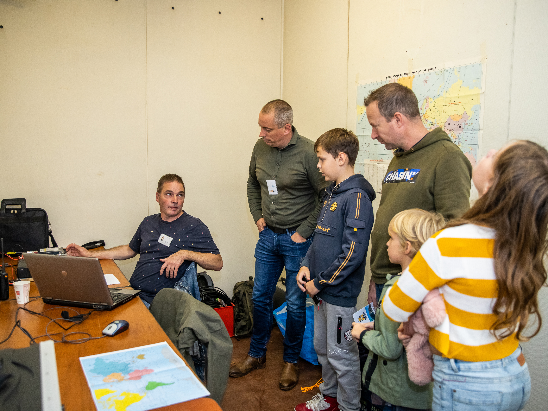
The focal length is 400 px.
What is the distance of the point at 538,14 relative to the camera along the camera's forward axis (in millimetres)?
1773

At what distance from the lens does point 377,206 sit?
2.75 m

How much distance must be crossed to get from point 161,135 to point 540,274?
9.85ft

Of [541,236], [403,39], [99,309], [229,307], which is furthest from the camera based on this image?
[229,307]

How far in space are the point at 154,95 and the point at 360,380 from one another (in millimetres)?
2695

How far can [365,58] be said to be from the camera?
2788mm

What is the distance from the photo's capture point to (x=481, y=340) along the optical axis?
1.08m

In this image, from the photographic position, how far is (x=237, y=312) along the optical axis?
339 cm

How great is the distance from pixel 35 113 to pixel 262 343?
241cm

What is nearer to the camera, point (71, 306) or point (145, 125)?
point (71, 306)

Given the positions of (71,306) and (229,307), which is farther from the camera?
(229,307)

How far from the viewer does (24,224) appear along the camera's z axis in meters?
2.87

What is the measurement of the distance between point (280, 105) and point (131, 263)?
189 cm

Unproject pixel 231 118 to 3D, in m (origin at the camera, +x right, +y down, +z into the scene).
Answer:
(-0.40, -0.81, 3.69)

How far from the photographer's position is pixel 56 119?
10.0ft

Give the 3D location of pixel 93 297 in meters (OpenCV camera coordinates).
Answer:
(-0.78, 0.40, 1.71)

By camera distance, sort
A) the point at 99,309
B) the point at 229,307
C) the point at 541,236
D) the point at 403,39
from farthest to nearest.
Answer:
the point at 229,307, the point at 403,39, the point at 99,309, the point at 541,236

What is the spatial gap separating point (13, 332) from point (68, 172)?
1.93 meters

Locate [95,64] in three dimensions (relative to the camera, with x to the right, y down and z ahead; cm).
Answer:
(-142, -112, 314)

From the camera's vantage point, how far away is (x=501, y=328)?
3.53 ft

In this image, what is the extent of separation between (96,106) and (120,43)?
21.8 inches

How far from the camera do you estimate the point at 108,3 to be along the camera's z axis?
314 cm

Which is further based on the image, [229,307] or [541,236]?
[229,307]
